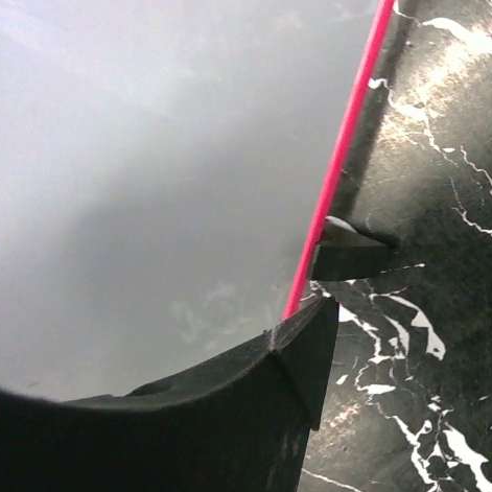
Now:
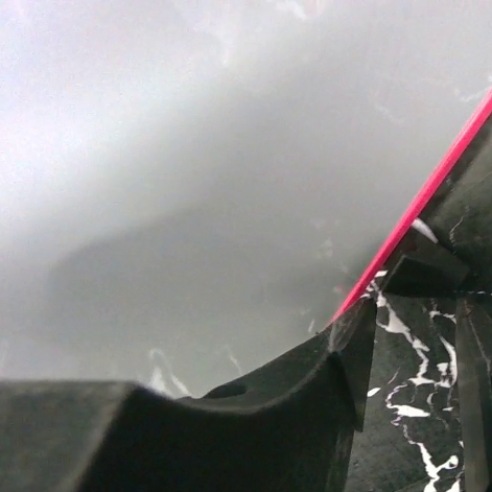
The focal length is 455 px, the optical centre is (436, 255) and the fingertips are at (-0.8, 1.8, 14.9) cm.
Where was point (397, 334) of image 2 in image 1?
[348, 322]
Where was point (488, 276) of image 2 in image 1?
[408, 251]
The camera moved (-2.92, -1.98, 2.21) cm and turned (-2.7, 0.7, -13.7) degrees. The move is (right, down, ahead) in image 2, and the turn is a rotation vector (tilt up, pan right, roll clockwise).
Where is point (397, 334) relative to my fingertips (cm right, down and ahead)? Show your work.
Match in image 1: (348, 322)
Lens distortion: small
With the camera's turn undone = (348, 322) rotated by (2.7, -0.7, 13.7) degrees = (332, 277)
Disparity in x = 332 - 397 = -65 px
Pixels from centre = 332 - 436 = -104 px
Depth = (focal length * move right - pixels from centre * move ahead) / disparity = (455 * (-2.92) - (-104) * 2.21) / (-65) = (-1328.6 - (-229.84)) / (-65) = -1098.76 / (-65) = 16.9 cm
Right of the camera = (x - centre x) * depth / focal length = (397 - 436) * 16.9 / 455 = -1.4 cm
Down from the camera = (y - centre y) * depth / focal length = (334 - 255) * 16.9 / 455 = 2.9 cm
Offset = (right, down, depth) - fingertips = (-1.4, 2.9, 16.9) - (-0.8, 1.8, 14.9) = (-0.6, 1.1, 2.0) cm
Between the fingers? no
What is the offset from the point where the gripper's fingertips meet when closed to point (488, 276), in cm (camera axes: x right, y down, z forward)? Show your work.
Match in image 1: (408, 251)
Lens distortion: small
With the camera's turn undone = (408, 251) rotated by (2.7, -0.7, 13.7) degrees = (407, 223)
Disparity in x = 407 - 488 = -81 px
Pixels from centre = 407 - 436 = -29 px
Depth = (focal length * move right - pixels from centre * move ahead) / disparity = (455 * (-2.92) - (-29) * 2.21) / (-81) = (-1328.6 - (-64.09)) / (-81) = -1264.51 / (-81) = 15.6 cm
Right of the camera = (x - centre x) * depth / focal length = (488 - 436) * 15.6 / 455 = 1.8 cm
Down from the camera = (y - centre y) * depth / focal length = (276 - 255) * 15.6 / 455 = 0.7 cm
Offset = (right, down, depth) - fingertips = (1.8, 0.7, 15.6) - (-0.8, 1.8, 14.9) = (2.6, -1.1, 0.7) cm
Between the fingers? maybe
